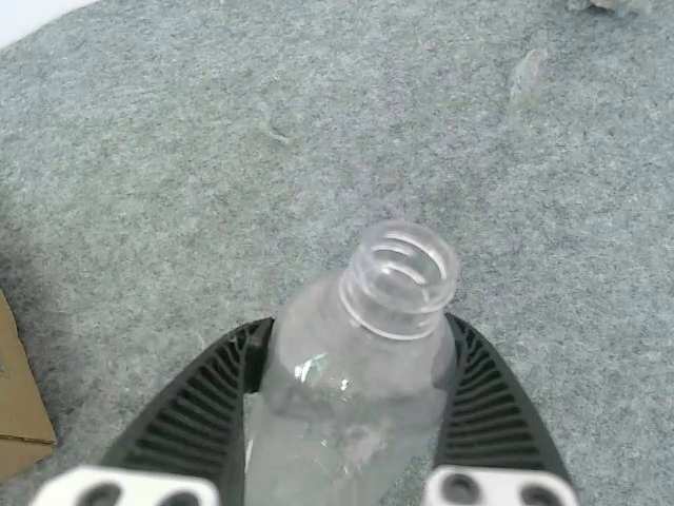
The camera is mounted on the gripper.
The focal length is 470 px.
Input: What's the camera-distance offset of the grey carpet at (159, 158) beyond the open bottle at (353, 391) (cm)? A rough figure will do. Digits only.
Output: 21
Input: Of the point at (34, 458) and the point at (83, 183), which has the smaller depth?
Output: point at (34, 458)
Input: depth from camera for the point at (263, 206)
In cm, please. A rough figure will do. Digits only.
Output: 29
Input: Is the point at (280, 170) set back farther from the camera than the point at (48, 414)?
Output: yes
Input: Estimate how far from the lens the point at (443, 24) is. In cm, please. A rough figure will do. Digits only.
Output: 35
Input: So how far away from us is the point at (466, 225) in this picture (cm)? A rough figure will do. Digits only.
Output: 27
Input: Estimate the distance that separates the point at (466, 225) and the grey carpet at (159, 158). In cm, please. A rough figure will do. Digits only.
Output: 21
